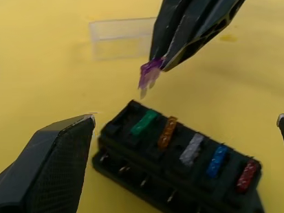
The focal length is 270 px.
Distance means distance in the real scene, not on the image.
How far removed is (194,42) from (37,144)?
0.285ft

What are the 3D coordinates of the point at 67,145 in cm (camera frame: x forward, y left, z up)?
(7.9, 2.1, -1.1)

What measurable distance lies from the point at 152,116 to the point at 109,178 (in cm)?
4.8

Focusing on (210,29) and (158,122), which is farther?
(158,122)

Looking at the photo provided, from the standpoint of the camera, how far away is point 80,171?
0.09m

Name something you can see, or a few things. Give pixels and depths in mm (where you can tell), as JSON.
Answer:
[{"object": "purple fuse", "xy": [148, 74], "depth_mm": 141}, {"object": "clear cover", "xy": [122, 38]}, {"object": "fuse box", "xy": [177, 173], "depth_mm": 149}]

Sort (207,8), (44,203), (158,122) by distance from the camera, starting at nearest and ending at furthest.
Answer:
(44,203)
(207,8)
(158,122)

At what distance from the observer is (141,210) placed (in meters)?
0.16

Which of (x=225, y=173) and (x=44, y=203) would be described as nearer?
(x=44, y=203)

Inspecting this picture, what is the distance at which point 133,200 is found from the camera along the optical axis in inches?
6.49

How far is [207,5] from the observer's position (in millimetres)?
121

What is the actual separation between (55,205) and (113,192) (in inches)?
3.97

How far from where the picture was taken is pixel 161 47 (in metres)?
0.13

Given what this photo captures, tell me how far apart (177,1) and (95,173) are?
0.12 metres

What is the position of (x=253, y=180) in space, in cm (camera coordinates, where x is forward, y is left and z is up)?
(14.3, -6.1, -4.0)

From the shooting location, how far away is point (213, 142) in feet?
0.54

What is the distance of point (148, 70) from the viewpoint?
13.9 cm

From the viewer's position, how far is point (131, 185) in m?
0.17
